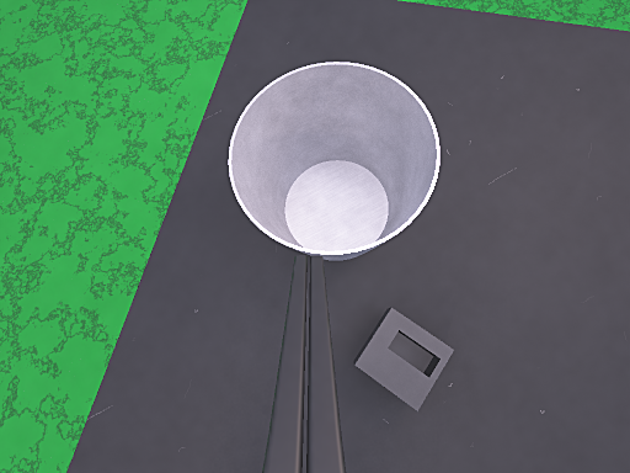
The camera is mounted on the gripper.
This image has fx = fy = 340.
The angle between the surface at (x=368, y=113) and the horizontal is 82°.
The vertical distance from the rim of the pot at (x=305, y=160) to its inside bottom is 0.142 m.
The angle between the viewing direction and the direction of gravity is 15°.
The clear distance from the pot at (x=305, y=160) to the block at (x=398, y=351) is 0.061 m.
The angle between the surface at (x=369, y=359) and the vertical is 89°.
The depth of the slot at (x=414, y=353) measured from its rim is 0.028 m.
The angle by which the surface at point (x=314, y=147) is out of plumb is 9°.
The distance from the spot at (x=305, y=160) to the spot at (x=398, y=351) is 0.244 m.
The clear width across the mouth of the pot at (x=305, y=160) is 0.169 m.
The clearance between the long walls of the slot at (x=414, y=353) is 0.021 m.
